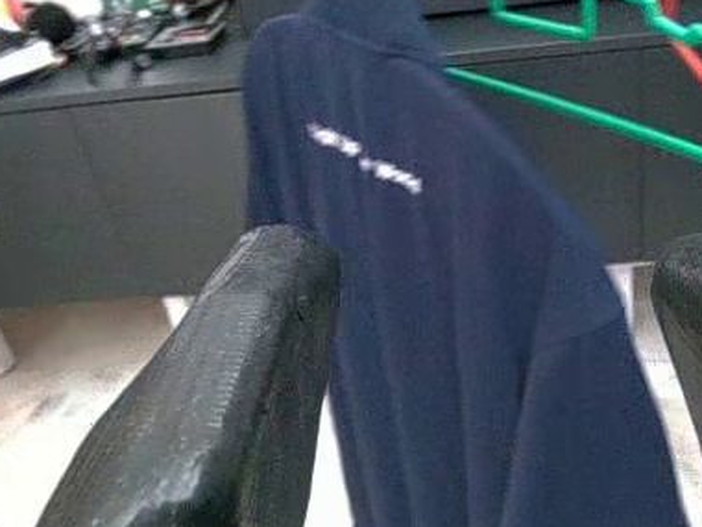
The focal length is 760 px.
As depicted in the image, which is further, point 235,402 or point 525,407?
point 525,407

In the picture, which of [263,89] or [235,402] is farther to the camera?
[263,89]

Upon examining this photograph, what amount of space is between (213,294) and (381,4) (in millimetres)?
330

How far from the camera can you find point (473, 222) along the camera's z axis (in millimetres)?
380

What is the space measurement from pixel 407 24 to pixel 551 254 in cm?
13.7

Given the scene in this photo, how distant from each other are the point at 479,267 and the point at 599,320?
2.71 inches

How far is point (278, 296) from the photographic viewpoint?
0.077 metres

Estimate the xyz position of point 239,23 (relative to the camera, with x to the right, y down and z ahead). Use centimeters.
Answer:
(-15.8, -34.6, 109.3)

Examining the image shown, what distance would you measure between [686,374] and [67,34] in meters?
1.193

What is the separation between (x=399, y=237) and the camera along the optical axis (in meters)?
0.438

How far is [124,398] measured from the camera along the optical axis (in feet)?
0.233

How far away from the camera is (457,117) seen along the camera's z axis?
36.7 centimetres

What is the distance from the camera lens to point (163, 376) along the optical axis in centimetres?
6.9

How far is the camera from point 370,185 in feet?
1.445

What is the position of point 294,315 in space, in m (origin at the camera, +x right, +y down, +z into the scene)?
(-0.005, 0.005, 0.077)

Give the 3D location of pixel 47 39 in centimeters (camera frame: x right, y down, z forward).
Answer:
(-42.5, -31.8, 111.0)

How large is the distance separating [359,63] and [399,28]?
0.122 feet

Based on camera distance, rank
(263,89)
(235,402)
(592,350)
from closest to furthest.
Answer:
(235,402), (592,350), (263,89)

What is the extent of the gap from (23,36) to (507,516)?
97.0 cm

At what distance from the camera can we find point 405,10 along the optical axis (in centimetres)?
37.5

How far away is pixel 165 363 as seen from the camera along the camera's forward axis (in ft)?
0.234

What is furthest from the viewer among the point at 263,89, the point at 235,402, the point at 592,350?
the point at 263,89
